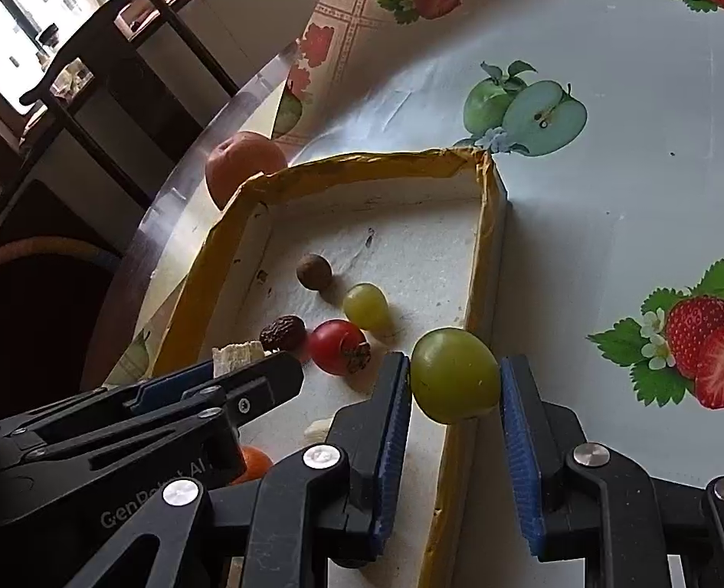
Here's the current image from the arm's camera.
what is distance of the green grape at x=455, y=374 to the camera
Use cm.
11 cm
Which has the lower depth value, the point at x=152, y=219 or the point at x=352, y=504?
the point at x=352, y=504
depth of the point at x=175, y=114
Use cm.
108 cm
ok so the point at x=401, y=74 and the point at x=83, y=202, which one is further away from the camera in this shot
the point at x=83, y=202
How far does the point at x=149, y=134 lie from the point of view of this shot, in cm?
107 cm
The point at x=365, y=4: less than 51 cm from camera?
yes
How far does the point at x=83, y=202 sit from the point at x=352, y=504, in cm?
129 cm
